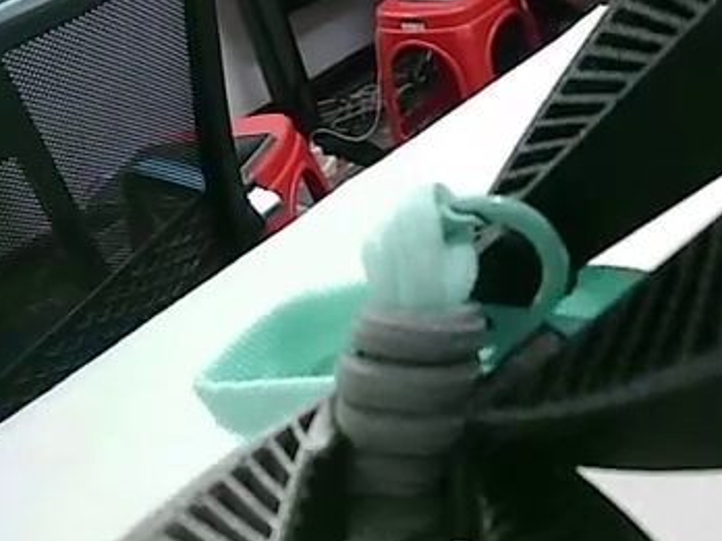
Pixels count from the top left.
How far does the camera sit from pixel <596, 204>?
Answer:
About 0.154 m
I'd like the distance from the camera to pixel <542, 450>.
Answer:
About 0.114 m
the depth at pixel <438, 448>?
Answer:
About 0.120 m
